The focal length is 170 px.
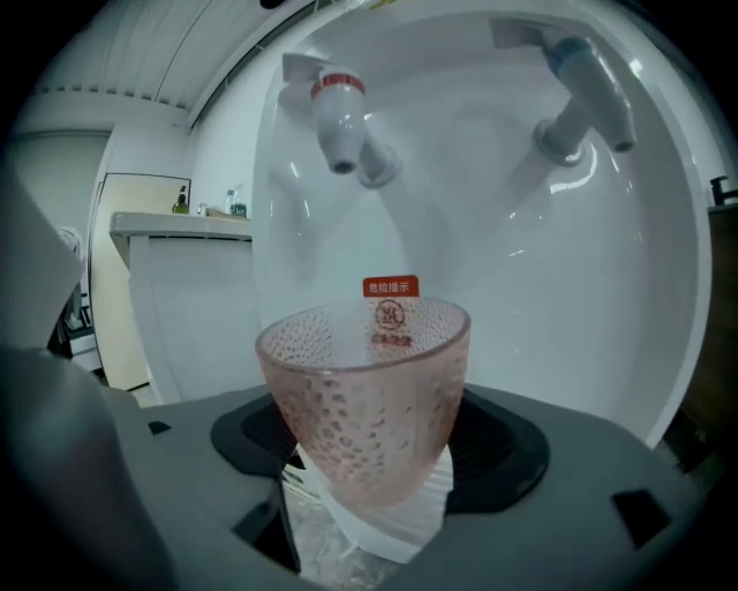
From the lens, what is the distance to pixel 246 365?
1.739ft

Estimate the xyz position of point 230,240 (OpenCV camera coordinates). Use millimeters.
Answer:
(-449, -171, 458)

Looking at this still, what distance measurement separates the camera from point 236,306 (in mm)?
502

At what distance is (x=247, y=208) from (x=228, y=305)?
1.229ft

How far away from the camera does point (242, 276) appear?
513 millimetres

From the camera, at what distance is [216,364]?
1.432 ft

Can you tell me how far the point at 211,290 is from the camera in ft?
1.40

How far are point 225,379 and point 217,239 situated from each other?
1.511 feet

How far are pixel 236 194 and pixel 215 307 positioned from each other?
48.2cm

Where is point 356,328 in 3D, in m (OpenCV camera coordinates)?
(-0.009, 0.022, 0.111)

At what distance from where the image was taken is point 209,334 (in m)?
0.42

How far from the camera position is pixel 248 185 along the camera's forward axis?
1.854 feet

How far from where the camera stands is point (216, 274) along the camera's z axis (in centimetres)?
43.4

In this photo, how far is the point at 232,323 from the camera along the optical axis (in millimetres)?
490

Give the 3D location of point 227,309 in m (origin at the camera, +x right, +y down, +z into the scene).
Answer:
(-0.465, 0.052, 0.475)
